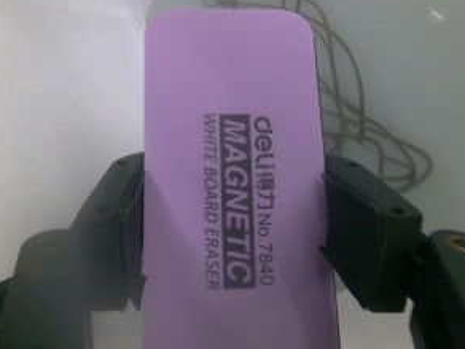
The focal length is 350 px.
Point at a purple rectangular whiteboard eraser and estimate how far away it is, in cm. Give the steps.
Position in the image: (241, 294)
Edges: (145, 179), (322, 179)
Apparent size = 322 − 145 = 177 px
Actual size ≈ 4.1 cm
Depth = focal length × actual size / apparent size = 350 × 4.1 / 177 = 8.1 cm
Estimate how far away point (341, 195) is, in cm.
7.5
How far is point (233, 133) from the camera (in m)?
0.08
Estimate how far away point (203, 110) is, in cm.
8.2
